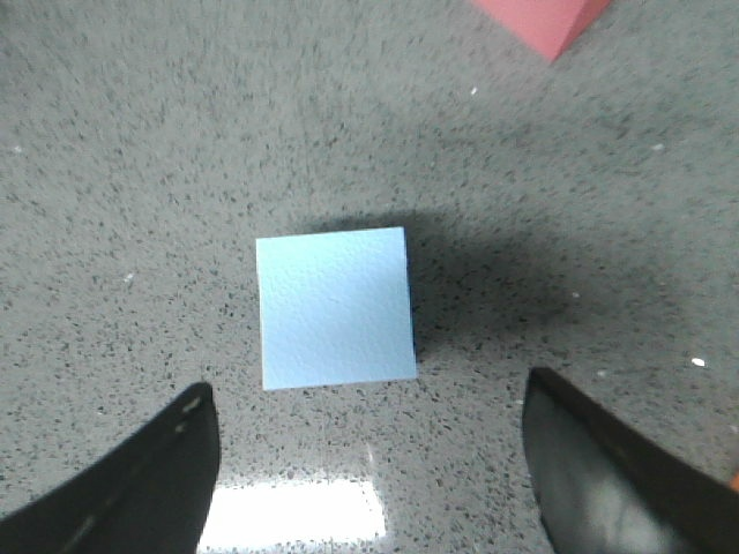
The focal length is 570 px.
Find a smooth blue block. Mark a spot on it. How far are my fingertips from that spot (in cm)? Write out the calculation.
Where the fingertips would meet: at (380, 419), depth: about 11.7 cm
Smooth blue block: at (335, 299), depth: about 22.5 cm
Ahead = object depth - fingertip depth = 22.5 - 11.7 = 10.8 cm
Right of the fingertips: about -1.5 cm
Down from the fingertips: about -1.8 cm
Distance = sqrt(ahead^2 + right^2 + down^2) = sqrt(10.8^2 + (-1.5)^2 + (-1.8)^2) = 11.1 cm
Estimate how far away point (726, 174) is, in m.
0.29
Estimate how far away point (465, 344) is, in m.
0.28
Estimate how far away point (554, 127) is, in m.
0.29
